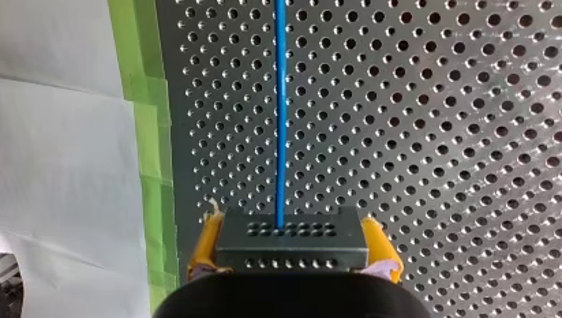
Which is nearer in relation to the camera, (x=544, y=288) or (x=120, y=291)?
(x=544, y=288)

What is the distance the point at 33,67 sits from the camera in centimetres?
44.7

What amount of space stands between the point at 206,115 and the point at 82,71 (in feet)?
0.466

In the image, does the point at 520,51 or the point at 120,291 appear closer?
the point at 520,51

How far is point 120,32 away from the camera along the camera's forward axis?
39.1 cm

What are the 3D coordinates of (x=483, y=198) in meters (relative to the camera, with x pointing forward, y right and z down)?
(0.343, 0.170, 0.033)

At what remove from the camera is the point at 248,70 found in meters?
0.364

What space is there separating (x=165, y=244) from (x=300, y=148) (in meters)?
0.213

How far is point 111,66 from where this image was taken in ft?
1.343

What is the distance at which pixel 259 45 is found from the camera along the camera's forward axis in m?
0.352

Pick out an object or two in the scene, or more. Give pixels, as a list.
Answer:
- blue cable (281, 98)
- dark connector (291, 238)

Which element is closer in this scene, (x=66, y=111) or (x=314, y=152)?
(x=314, y=152)

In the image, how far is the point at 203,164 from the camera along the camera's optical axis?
41.9cm

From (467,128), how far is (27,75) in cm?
44.8

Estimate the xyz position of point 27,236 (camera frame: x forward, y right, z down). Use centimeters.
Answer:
(59.3, -36.3, 11.2)

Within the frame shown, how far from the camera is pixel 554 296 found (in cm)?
35.2

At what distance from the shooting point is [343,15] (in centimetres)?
32.3

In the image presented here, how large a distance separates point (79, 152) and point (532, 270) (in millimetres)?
475
